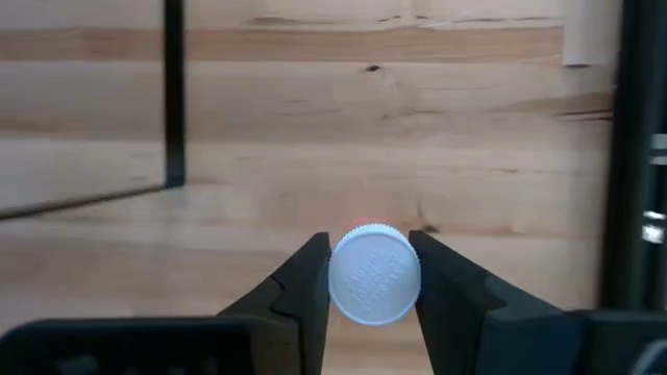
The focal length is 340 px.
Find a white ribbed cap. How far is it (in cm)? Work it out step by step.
Position in the image: (373, 265)
Edges: (374, 224), (374, 325)
Span in the image = 325 - 224 = 101 px
Actual span ≈ 2.7 cm
Depth = focal length × actual span / span in the image = 340 × 2.7 / 101 = 9.1 cm
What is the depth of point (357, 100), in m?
0.179
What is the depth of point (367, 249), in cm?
9.0
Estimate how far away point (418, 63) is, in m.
0.176
